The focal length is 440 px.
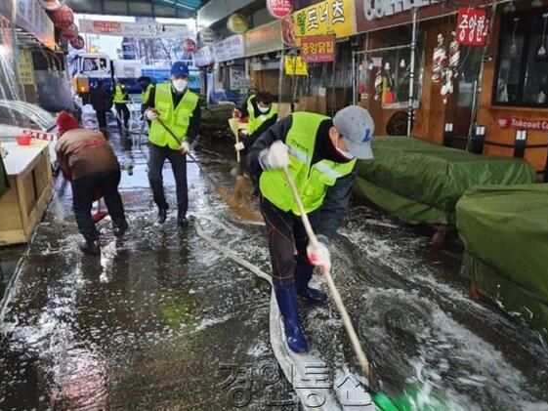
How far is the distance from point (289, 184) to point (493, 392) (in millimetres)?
1622

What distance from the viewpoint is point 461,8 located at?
5.74 meters

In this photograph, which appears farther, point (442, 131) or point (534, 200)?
point (442, 131)

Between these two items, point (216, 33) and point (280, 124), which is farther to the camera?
point (216, 33)

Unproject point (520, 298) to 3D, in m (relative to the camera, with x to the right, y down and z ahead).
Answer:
(1.55, 0.58, 2.76)

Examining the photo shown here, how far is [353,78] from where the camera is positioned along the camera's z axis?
998cm

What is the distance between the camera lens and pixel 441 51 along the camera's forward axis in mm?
6664

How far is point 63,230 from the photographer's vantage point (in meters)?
5.03

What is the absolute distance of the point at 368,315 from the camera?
3.24 meters

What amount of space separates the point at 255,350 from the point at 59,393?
1141 millimetres

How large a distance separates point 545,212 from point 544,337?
0.74m

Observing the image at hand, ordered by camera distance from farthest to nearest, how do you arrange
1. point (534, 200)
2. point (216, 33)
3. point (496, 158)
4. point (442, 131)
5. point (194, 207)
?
point (216, 33) → point (442, 131) → point (194, 207) → point (496, 158) → point (534, 200)

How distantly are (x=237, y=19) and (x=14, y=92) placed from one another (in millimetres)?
12381

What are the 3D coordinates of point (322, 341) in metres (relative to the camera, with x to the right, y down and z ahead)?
(0.33, 0.91, 2.94)

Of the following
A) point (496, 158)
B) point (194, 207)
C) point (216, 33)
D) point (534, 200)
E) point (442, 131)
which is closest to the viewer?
point (534, 200)

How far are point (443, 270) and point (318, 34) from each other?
26.5 ft

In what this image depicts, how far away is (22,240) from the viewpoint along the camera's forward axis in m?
4.63

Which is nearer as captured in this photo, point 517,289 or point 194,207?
point 517,289

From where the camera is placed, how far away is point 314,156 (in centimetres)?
259

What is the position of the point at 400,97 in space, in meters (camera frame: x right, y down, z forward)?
(2.65, -2.26, 9.16)

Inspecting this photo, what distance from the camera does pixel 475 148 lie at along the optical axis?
18.4 ft

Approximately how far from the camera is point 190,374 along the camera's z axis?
2.60 m

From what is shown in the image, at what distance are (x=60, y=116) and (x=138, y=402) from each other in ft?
10.9
